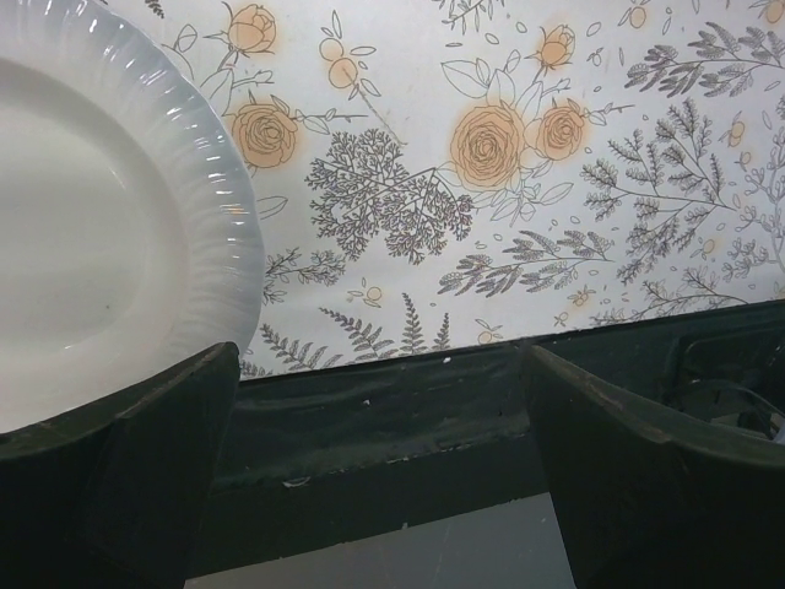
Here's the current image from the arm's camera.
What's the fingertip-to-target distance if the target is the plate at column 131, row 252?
That's about 117 mm.

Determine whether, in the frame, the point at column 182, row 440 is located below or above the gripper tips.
The point at column 182, row 440 appears below the gripper tips in the frame.

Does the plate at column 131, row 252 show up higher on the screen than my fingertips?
Yes.

